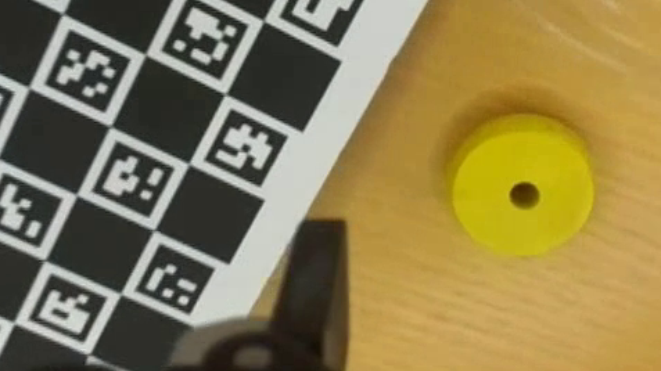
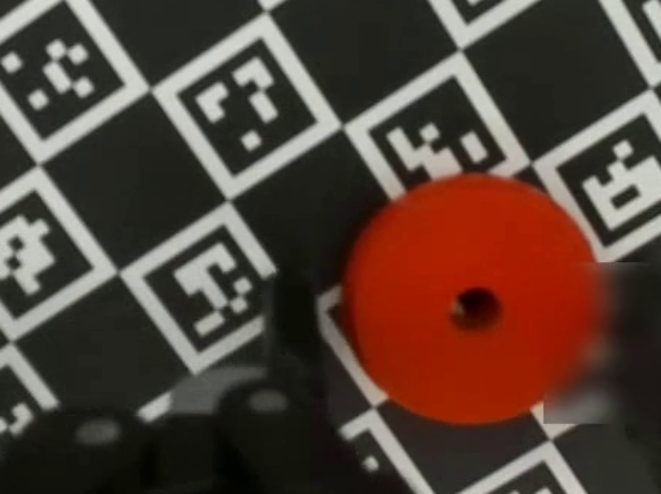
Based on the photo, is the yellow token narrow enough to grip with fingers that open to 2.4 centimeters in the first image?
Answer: No.
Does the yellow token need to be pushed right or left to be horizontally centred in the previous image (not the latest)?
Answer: Left.
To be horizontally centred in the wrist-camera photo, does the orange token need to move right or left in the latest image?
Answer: Left.
